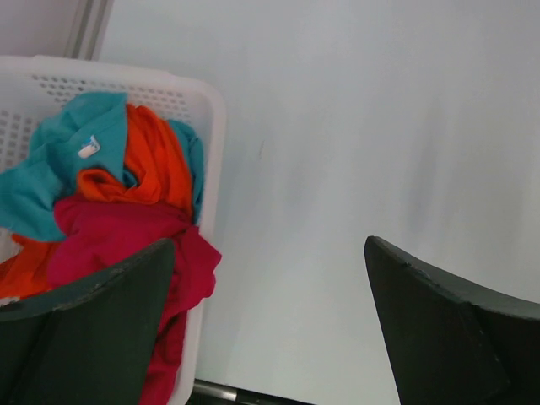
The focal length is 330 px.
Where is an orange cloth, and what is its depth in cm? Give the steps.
Position in the image: (154, 155)
Opposite edges: (133, 201), (149, 110)
Size in the image = √((149 - 133)² + (201 - 110)²) = 92 px
Actual size ≈ 10.0 cm
Depth = focal length · actual size / size in the image = 330 · 10.0 / 92 = 35.9 cm
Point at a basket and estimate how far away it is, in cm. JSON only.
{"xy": [38, 84], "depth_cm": 34.0}
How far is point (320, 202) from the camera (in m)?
0.439
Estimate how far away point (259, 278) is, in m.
0.434
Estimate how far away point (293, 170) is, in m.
0.439
